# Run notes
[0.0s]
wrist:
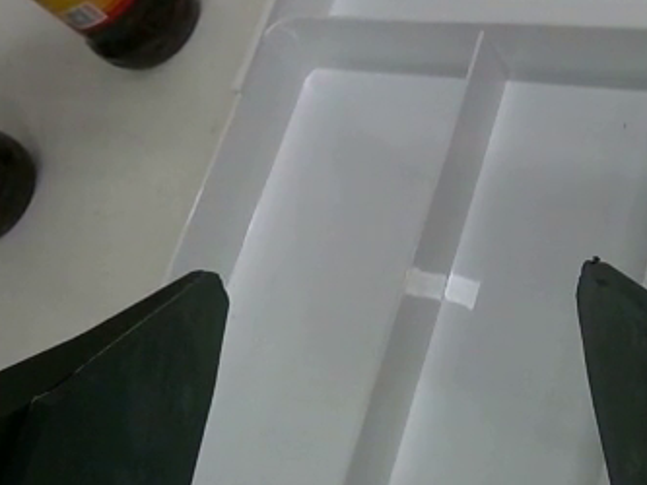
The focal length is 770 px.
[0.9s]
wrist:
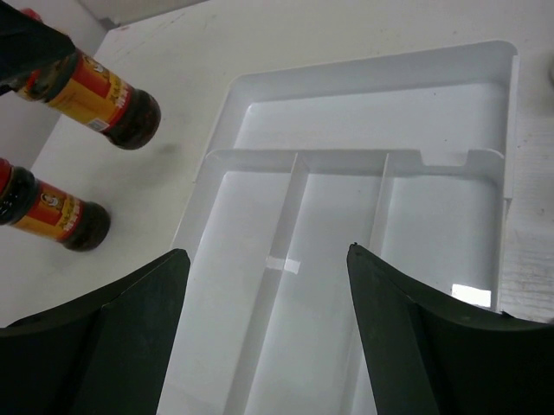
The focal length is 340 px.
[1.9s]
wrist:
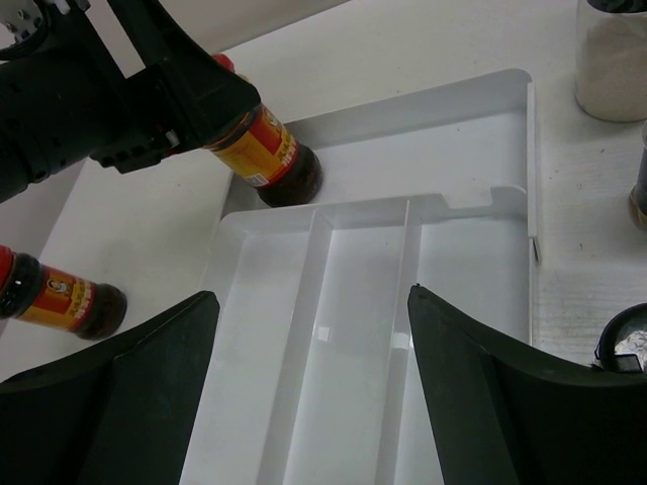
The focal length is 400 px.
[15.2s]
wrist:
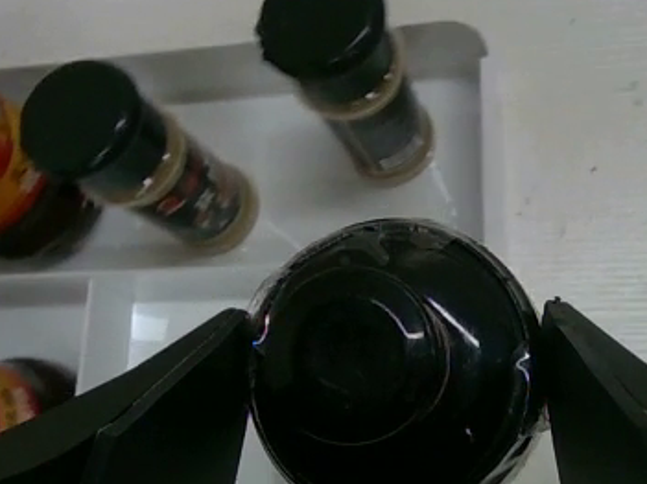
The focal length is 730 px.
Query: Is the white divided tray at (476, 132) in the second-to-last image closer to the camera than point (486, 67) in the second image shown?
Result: Nope.
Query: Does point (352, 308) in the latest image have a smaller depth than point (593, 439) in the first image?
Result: Yep.
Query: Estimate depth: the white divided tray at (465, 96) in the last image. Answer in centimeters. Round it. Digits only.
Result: 31
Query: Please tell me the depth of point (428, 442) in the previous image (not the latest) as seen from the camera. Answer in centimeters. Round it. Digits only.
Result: 24
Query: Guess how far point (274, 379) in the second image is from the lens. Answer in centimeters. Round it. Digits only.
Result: 26
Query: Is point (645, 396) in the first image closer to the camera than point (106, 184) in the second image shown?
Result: Yep.
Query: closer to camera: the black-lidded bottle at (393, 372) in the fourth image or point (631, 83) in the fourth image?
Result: black-lidded bottle at (393, 372) in the fourth image
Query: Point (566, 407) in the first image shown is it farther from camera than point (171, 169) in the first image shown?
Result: Nope.
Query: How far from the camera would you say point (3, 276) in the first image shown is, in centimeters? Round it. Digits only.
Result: 43
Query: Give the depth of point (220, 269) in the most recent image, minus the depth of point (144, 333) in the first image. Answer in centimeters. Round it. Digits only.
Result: 18
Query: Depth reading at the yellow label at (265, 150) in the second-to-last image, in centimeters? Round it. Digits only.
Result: 32
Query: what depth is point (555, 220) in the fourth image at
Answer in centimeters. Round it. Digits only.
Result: 29
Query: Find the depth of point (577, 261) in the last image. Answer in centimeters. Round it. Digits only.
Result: 28
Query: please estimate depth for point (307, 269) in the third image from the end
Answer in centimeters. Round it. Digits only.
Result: 29
